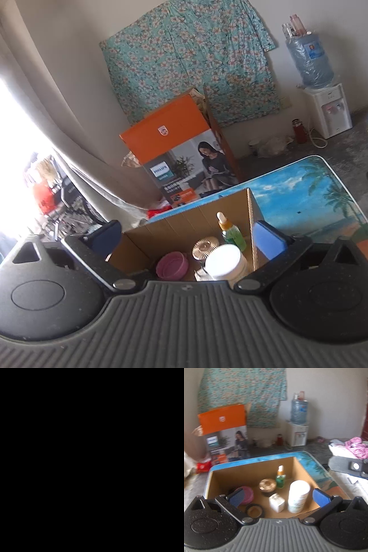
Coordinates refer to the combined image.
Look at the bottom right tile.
Question: Is it pixel (278,377) or the green dropper bottle @ (280,478) that's closer to the camera?
(a) the green dropper bottle @ (280,478)
(b) pixel (278,377)
Answer: a

Question: Okay, the small white carton @ (276,502) versus the cardboard box @ (252,471): which one's closer to the camera?
(a) the cardboard box
(b) the small white carton
Answer: b

Question: Estimate depth: pixel (231,413).
(a) 56.7 centimetres
(b) 84.0 centimetres
Answer: b

Question: does the camera sit more than 50 centimetres from the pink cup @ (248,495)
(a) Yes
(b) No
Answer: b

Question: Work out whether the white jar @ (298,495) or the copper lid @ (267,485) is the more distant one.
(a) the white jar
(b) the copper lid
Answer: b

Question: What is the depth value of pixel (268,440)?
(a) 65.3 centimetres
(b) 106.3 centimetres
(c) 173.1 centimetres
Answer: c

Question: Has pixel (225,510) got more than 10 centimetres of space between it and the camera?
(a) No
(b) Yes
Answer: a

Question: Of the two, pixel (346,429) and pixel (286,424), which one is farther back?
(a) pixel (346,429)
(b) pixel (286,424)
Answer: a

